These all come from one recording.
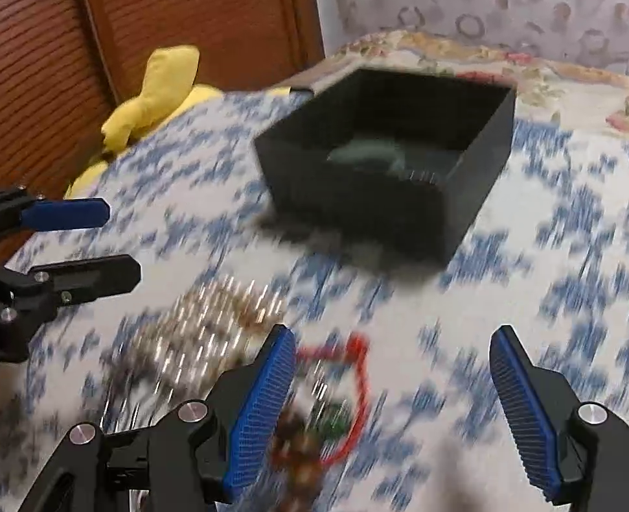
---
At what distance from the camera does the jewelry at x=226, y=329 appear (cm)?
That's 19.7 centimetres.
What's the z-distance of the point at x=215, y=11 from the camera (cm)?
Looks like 96.8 centimetres.
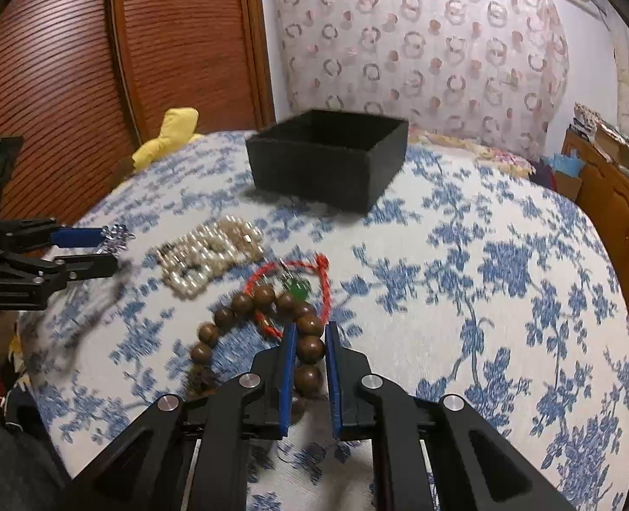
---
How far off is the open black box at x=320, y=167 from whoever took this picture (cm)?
It's roughly 21.3 centimetres from the lens.
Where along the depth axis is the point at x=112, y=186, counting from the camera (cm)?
52.6 centimetres, roughly.
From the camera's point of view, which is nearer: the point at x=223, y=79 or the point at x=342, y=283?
The point at x=342, y=283.
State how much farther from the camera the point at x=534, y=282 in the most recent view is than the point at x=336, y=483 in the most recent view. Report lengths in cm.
By about 6.8 centimetres.
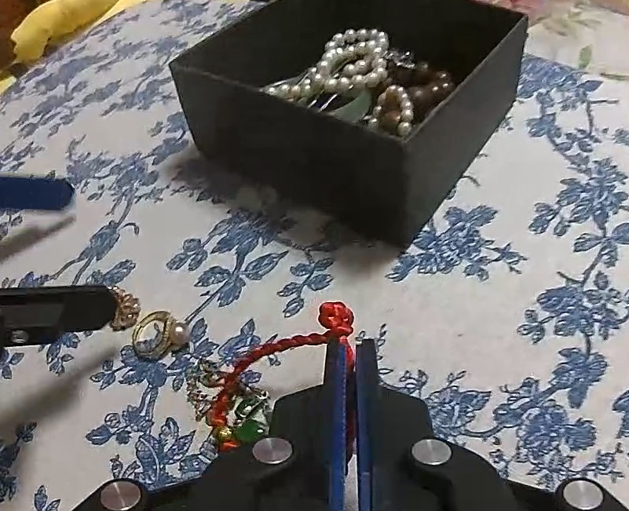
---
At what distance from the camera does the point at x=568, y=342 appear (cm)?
Its depth is about 15.8 centimetres.
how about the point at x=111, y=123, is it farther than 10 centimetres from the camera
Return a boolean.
True
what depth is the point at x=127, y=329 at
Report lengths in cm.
I'd say 18.9 centimetres.
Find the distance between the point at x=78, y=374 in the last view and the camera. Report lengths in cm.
The camera is 17.8 centimetres from the point at x=78, y=374 in the last view.
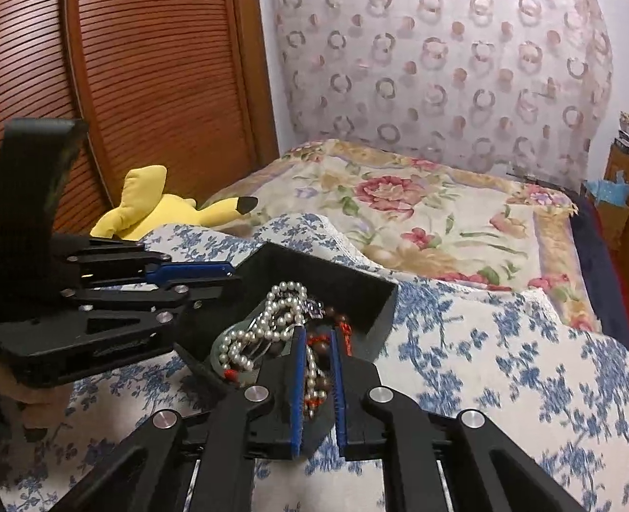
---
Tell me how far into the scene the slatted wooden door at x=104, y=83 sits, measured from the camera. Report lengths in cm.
Its depth is about 59.5 centimetres.
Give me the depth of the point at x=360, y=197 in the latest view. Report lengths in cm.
It's 102.5 centimetres away.
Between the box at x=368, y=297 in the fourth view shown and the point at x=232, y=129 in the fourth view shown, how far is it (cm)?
117.1 centimetres
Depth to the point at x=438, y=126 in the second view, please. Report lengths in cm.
171.7 centimetres, roughly.
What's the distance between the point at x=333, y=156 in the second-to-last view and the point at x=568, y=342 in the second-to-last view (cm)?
About 11.2 centimetres, straight-line.
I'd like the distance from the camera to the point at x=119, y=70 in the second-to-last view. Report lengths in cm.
Looks like 33.6 centimetres.
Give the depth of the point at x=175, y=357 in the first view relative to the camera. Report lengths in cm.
18.0 centimetres.
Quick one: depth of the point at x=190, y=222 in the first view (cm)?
The point at x=190, y=222 in the first view sits about 29.2 centimetres away.
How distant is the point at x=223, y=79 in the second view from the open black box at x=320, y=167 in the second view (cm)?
About 113.8 centimetres.
